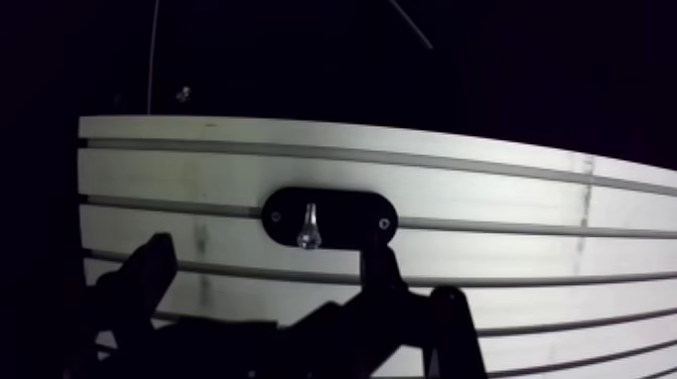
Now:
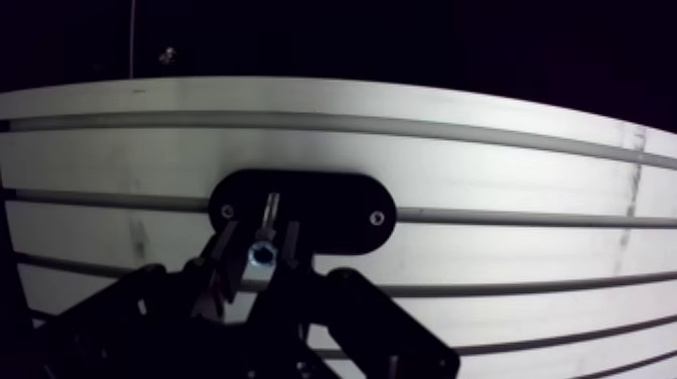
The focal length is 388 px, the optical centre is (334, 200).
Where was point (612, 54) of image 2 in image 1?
[565, 100]
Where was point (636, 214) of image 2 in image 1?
[588, 224]
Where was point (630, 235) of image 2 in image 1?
[585, 242]
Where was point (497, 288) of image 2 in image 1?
[475, 282]
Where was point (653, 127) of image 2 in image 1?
[600, 155]
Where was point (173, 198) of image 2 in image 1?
[231, 207]
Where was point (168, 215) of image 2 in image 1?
[227, 219]
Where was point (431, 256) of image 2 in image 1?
[424, 254]
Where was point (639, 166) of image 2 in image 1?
[589, 187]
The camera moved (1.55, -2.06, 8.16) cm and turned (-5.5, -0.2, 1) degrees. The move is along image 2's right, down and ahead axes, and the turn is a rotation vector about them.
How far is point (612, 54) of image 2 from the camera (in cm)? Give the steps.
Match in image 1: (565, 100)
Lens distortion: too large to triangulate
Estimated depth ≈ 20.1 cm
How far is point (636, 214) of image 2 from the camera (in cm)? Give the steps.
Match in image 1: (588, 224)
Lens distortion: too large to triangulate
Estimated depth ≈ 22.9 cm
